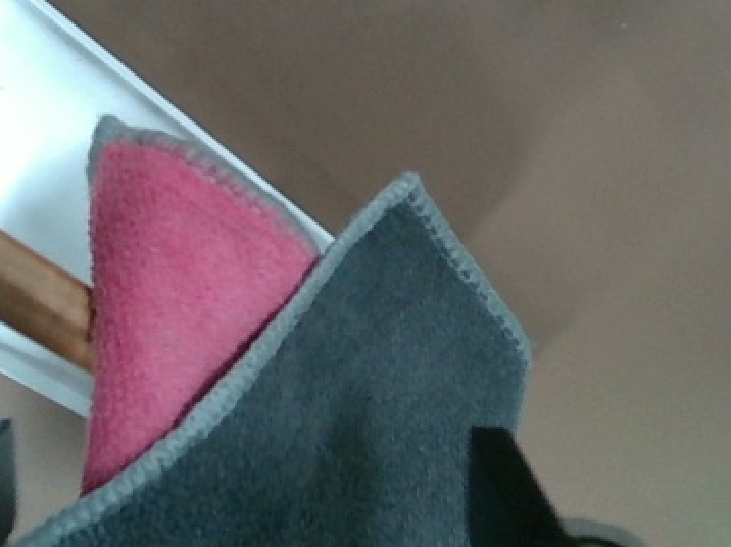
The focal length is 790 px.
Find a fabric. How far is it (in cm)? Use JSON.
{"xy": [197, 258], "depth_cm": 15.6}
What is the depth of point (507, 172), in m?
0.285
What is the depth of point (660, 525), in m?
0.390
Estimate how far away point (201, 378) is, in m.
0.150
